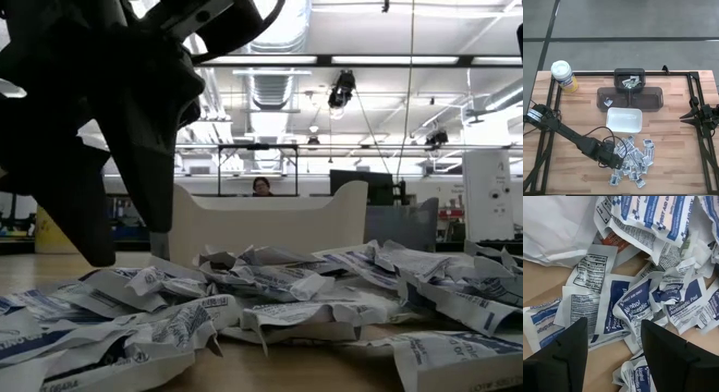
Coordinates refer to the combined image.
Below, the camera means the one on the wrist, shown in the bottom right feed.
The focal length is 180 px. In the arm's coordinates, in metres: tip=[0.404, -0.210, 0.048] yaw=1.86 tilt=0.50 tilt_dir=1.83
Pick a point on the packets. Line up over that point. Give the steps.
Packets: pixel (643, 305)
Spot straight below the gripper: (602, 314)
Gap right in the picture ~ 0.034 m
Gap up in the picture ~ 0.001 m
Picture right, in the arm's axes = (cos(yaw), sin(yaw)) = (cos(1.86), sin(1.86)) = (-0.285, 0.958)
Picture up, in the arm's axes = (-sin(yaw), cos(yaw)) = (-0.958, -0.285)
Move = gap right * picture right + gap up * picture up = 0.034 * (-0.285, 0.958) + 0.001 * (-0.958, -0.285) = (-0.011, 0.032) m
Target = tip + move = (0.404, -0.210) + (-0.011, 0.032) = (0.393, -0.178) m
Distance to move = sqrt((-0.011)**2 + 0.032**2) = 0.034 m
Already lined up (within 0.02 m)? 0.034 >= 0.02, so no
